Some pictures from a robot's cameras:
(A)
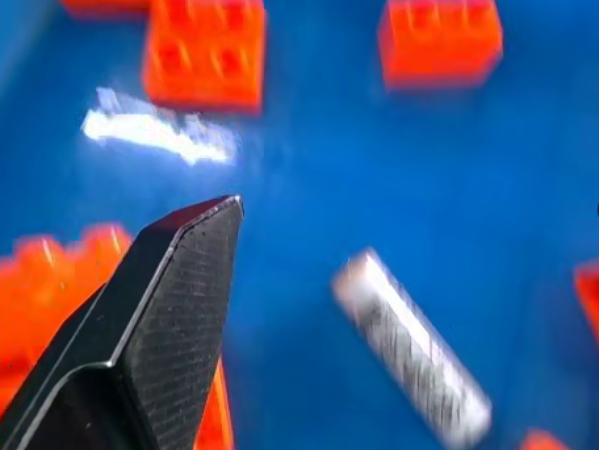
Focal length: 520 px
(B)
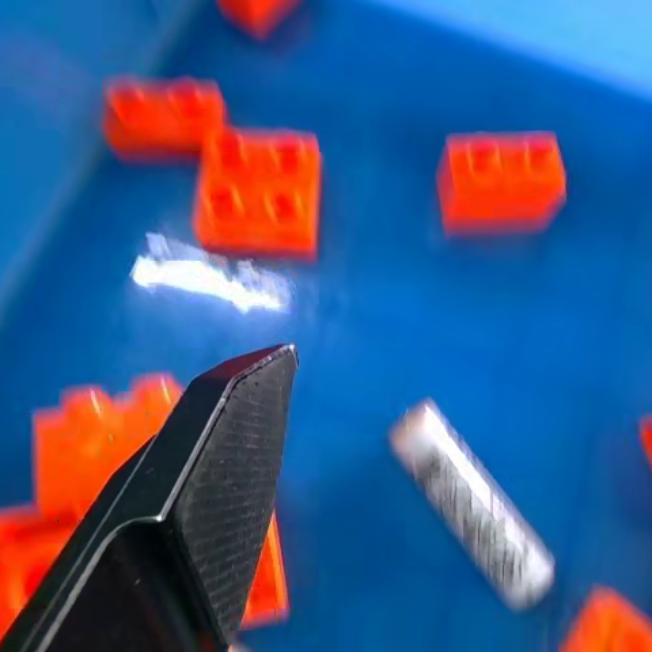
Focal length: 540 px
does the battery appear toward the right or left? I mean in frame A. Right
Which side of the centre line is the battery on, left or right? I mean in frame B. Right
